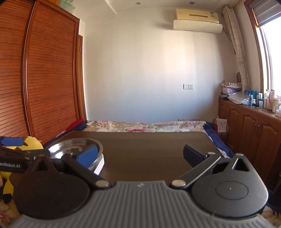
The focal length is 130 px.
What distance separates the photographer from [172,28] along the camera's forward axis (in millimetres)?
1814

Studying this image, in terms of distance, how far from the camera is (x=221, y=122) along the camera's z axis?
175.3cm

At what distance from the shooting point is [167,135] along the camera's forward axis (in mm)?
521

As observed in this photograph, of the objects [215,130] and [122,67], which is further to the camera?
[122,67]

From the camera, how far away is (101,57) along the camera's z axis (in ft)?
6.91

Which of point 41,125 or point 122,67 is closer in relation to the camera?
point 41,125

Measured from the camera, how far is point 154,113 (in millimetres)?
2205

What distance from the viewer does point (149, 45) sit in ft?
6.39

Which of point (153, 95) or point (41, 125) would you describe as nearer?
point (41, 125)

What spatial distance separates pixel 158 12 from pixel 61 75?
1.97 metres

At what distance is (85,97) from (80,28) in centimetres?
145.3

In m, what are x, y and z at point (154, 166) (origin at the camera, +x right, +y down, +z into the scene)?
(0.033, 0.134, 0.329)

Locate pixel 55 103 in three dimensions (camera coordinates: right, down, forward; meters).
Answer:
(-0.828, -0.124, 1.026)

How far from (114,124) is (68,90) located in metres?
0.68

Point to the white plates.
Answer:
(99,164)

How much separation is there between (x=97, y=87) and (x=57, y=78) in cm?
123.4

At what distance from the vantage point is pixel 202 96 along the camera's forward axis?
6.591ft

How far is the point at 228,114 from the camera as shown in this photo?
1640 millimetres
